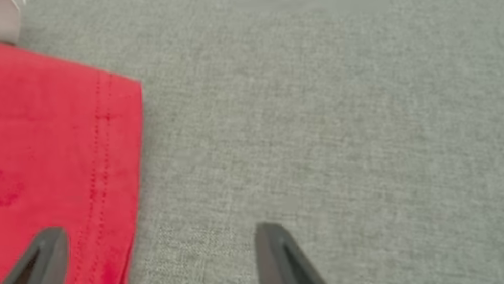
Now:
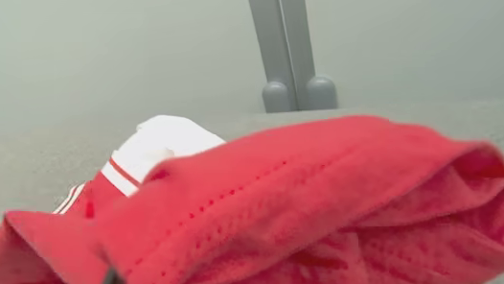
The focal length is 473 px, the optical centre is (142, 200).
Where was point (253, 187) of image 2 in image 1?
moved
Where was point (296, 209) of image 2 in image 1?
moved
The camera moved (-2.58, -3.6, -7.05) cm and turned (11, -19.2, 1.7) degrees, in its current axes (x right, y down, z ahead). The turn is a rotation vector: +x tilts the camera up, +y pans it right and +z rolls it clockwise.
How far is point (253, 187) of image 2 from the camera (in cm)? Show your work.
In image 1: it moved, so can't triangulate
Depth by eye: about 9.6 cm
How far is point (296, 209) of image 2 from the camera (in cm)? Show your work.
In image 1: it moved, so can't triangulate
Depth by eye: about 9.4 cm
